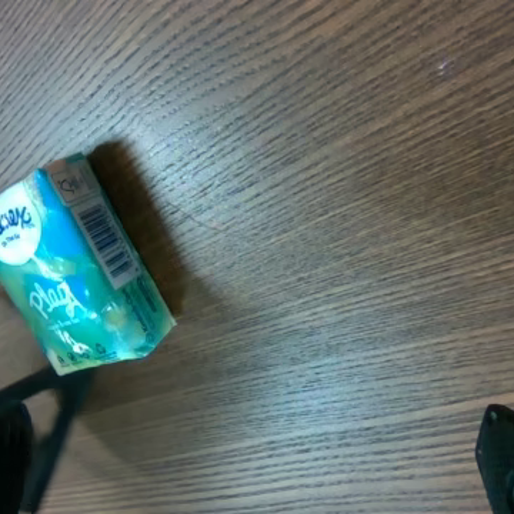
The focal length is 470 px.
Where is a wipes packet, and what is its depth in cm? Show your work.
Location: (52, 240)
Endpoints: (20, 183), (126, 359)
Apparent size = sqrt((126 - 20)^2 + (359 - 183)^2) = 205 px
True size ≈ 6.9 cm
Depth = focal length * true size / apparent size = 470 * 6.9 / 205 = 15.8 cm
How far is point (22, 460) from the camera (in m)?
0.091
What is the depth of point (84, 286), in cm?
15.7
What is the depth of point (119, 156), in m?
0.162
